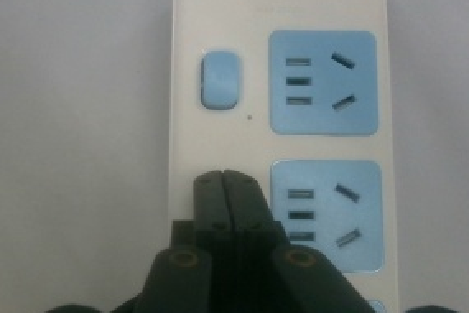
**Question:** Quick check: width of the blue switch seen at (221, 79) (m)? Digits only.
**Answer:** 0.012

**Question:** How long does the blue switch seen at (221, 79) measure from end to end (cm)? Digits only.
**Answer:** 1.9

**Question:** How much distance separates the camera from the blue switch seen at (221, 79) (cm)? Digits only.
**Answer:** 11.3

